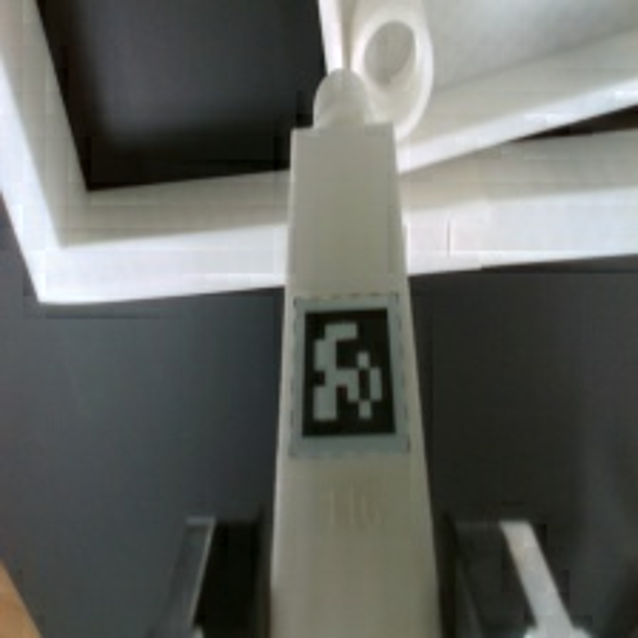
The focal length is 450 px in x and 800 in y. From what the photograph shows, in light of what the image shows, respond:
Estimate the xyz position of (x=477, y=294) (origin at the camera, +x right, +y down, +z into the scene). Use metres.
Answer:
(0.087, -0.006, 0.256)

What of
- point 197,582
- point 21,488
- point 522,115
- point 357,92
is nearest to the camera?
point 197,582

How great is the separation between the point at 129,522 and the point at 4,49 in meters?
0.220

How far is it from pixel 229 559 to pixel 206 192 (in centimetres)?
17.4

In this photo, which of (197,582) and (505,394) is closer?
(197,582)

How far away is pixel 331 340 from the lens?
0.278 ft

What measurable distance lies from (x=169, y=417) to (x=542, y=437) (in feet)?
0.810

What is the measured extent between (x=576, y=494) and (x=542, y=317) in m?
0.100

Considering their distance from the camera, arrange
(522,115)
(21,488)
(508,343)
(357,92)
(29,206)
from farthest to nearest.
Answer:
1. (21,488)
2. (508,343)
3. (29,206)
4. (522,115)
5. (357,92)

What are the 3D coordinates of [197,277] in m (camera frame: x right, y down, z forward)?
(-0.062, -0.010, 0.222)

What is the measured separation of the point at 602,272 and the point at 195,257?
0.217 meters

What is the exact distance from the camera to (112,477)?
328 mm

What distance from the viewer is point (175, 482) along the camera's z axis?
12.89 inches

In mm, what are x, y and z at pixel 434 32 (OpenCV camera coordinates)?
(50, -71, 203)

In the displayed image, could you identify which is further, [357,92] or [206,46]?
[206,46]

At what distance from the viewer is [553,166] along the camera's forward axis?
0.685 feet

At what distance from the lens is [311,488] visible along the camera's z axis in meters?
0.075

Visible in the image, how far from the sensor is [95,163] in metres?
0.237

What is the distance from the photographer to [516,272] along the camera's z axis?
249mm

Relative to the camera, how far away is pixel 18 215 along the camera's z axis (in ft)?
0.699

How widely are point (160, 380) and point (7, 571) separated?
0.684 ft

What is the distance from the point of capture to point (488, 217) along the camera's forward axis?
0.205 m

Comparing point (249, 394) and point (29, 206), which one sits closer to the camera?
point (29, 206)
